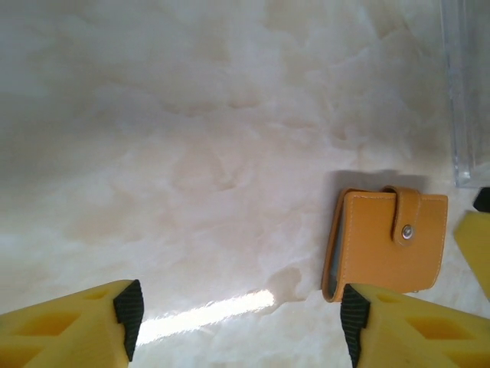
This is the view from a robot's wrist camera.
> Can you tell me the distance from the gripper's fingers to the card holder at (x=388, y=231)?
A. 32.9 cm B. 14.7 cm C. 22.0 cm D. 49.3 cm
B. 14.7 cm
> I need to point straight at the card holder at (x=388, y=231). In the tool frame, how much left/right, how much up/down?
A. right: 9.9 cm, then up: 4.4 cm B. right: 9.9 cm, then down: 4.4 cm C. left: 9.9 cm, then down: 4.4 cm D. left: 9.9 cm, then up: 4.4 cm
B. right: 9.9 cm, then down: 4.4 cm
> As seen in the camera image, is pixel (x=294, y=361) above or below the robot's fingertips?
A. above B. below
B. below
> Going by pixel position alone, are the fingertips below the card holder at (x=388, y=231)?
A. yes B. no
A. yes
